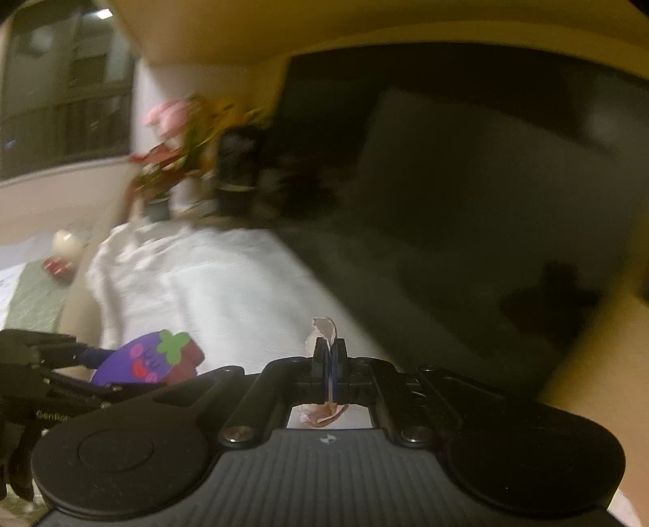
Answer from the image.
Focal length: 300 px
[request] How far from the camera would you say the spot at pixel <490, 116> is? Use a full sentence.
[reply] The depth of the spot at pixel <490, 116> is 9.5 inches.
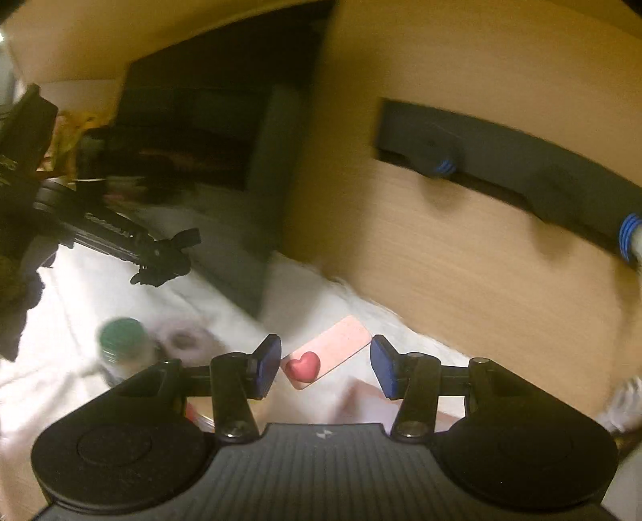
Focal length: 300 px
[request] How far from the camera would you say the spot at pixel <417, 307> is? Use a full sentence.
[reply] The depth of the spot at pixel <417, 307> is 15.6 inches.
